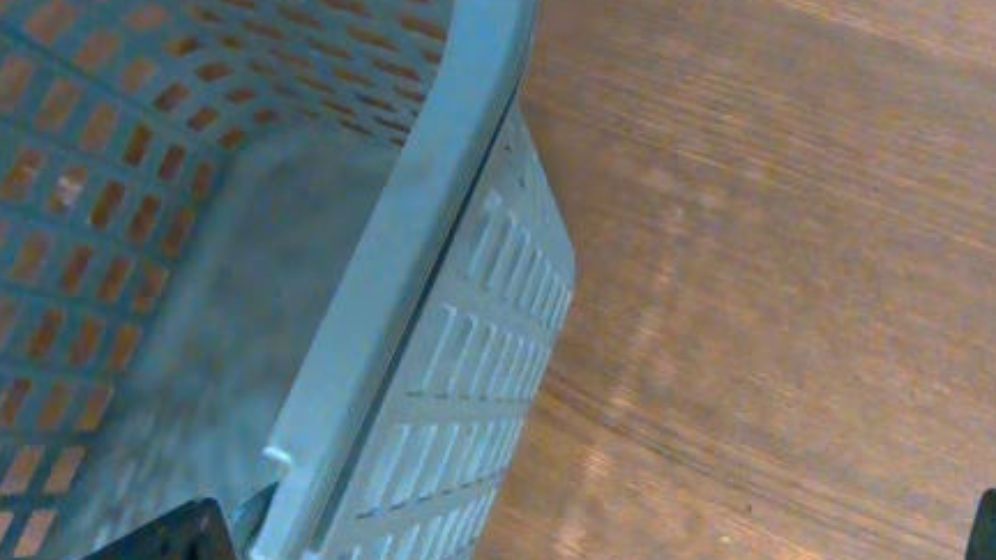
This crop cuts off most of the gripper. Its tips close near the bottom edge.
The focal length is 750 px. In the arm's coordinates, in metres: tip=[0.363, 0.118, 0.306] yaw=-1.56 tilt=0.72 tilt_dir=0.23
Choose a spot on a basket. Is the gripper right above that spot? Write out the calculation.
Basket: at (222, 254)
Spot straight below the gripper: (716, 479)
Error right in the image ~ -0.284 m
Error up in the image ~ 0.123 m
Image right, in the arm's axes = (cos(yaw), sin(yaw)) = (cos(-1.56), sin(-1.56)) = (0.011, -1.000)
Image up, in the arm's axes = (-sin(yaw), cos(yaw)) = (1.000, 0.011)
Move = error right * image right + error up * image up = -0.284 * (0.011, -1.000) + 0.123 * (1.000, 0.011) = (0.120, 0.285) m
Target = tip + move = (0.363, 0.118) + (0.120, 0.285) = (0.483, 0.403) m
Distance to move = sqrt(0.120**2 + 0.285**2) = 0.309 m
Lined up (within 0.02 m)? 0.309 >= 0.02, so no
